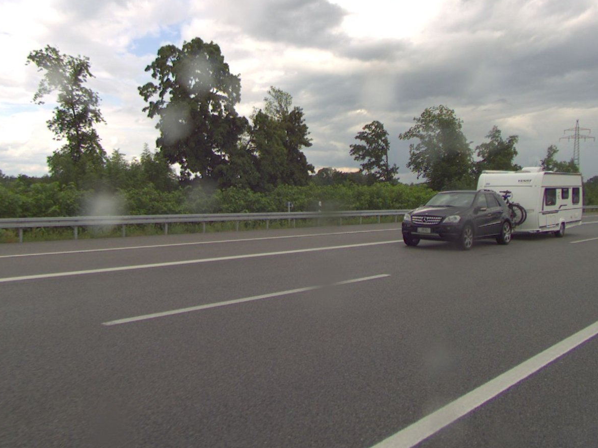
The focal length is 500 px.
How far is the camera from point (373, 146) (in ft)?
213

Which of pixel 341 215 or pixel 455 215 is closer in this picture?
pixel 455 215

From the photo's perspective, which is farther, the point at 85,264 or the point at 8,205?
the point at 8,205

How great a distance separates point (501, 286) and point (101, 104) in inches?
1056

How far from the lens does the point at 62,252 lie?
12.5 metres

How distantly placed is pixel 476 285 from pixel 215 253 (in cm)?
634

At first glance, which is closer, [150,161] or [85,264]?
[85,264]

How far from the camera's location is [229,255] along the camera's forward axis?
1234 centimetres

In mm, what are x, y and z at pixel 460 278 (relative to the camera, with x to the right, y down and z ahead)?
(2853, 940, 9697)

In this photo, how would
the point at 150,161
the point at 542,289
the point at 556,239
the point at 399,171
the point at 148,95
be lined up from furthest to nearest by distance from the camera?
the point at 399,171
the point at 148,95
the point at 150,161
the point at 556,239
the point at 542,289

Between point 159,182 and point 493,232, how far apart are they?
56.7 feet

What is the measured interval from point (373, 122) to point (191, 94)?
126 ft

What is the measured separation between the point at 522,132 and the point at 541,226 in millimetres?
63851

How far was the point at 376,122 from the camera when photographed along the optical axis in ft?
213

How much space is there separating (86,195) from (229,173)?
1058 centimetres

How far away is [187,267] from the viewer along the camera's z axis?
33.1 feet

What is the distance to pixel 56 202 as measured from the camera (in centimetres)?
2081

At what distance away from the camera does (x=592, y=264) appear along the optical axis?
12128 mm

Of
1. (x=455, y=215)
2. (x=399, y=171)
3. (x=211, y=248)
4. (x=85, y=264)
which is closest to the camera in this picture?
(x=85, y=264)

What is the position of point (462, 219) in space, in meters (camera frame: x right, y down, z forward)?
(4.61, -0.15, 15.38)

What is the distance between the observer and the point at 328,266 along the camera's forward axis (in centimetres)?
1110

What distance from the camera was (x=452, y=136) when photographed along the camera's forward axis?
206 ft

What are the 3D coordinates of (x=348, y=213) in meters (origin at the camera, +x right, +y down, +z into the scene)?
(2.73, -0.59, 29.74)
